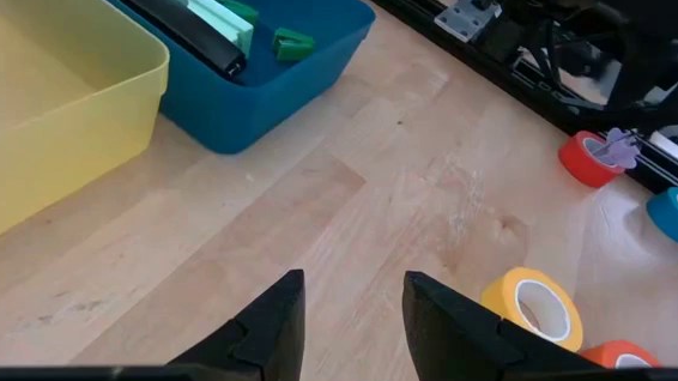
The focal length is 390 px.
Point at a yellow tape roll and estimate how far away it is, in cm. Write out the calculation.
Pixel: (524, 288)
Edge pixels: (495, 280), (581, 325)
Size in pixels = sqrt((581 - 495)^2 + (325 - 280)^2) = 97 px
True size ≈ 6.3 cm
Distance from the camera = focal length * true size / size in pixels = 390 * 6.3 / 97 = 25.3 cm
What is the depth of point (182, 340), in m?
0.195
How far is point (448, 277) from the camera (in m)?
0.276
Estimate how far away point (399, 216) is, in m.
0.295
